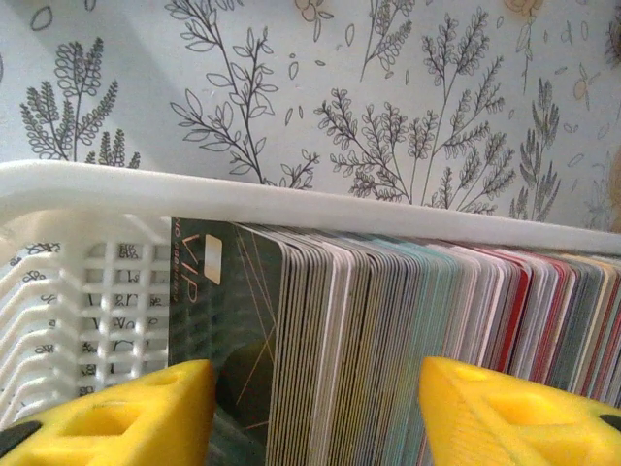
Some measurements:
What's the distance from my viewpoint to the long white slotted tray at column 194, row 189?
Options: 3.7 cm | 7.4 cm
7.4 cm
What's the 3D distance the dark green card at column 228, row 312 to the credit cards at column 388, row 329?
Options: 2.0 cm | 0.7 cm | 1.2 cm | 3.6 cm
3.6 cm
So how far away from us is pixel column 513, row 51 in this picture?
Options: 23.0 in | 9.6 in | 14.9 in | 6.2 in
6.2 in
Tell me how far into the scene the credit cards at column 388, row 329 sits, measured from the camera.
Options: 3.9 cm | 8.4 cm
8.4 cm
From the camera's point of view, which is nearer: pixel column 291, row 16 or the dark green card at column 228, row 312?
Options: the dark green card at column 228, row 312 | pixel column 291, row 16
the dark green card at column 228, row 312
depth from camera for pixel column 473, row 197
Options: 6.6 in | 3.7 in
6.6 in
